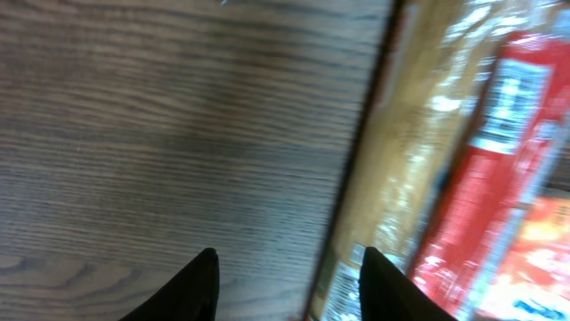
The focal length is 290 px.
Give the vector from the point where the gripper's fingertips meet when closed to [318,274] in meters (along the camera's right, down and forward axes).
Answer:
(0.021, 0.037, 0.086)

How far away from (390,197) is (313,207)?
0.05m

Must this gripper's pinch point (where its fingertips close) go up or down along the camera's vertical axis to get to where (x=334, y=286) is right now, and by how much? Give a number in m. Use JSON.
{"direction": "down", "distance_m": 0.035}

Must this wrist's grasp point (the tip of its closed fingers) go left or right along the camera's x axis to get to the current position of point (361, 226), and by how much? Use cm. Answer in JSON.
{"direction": "right", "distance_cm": 3.8}

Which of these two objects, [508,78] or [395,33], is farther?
[395,33]

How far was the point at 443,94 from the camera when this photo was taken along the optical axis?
0.367ft

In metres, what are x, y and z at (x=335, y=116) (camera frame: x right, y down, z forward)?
(0.025, -0.023, 0.149)

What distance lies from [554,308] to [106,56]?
0.27 metres

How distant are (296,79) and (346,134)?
0.125 feet

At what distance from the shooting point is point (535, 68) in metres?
0.10

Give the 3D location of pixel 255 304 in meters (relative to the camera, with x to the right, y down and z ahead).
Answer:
(-0.020, 0.094, 0.190)

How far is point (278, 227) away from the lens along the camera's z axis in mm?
171

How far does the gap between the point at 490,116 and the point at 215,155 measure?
0.13 meters

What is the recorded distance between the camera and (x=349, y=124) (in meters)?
0.15

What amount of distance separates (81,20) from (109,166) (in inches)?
2.89

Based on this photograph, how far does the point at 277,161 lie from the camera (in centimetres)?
15.7

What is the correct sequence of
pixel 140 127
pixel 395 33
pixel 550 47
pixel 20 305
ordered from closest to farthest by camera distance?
1. pixel 550 47
2. pixel 395 33
3. pixel 140 127
4. pixel 20 305

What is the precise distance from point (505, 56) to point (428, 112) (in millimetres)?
31

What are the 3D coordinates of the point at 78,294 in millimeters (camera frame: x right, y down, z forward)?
(-137, 88, 190)

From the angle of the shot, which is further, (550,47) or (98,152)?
(98,152)

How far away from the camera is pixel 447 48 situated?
10.8cm

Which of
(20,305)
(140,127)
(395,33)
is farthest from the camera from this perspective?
(20,305)

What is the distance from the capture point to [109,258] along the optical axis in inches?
7.07

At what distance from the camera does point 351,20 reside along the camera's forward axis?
13.4cm

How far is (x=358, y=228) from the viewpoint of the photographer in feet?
0.47

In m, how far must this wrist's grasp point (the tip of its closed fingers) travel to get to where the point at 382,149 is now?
0.07

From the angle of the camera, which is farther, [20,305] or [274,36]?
[20,305]
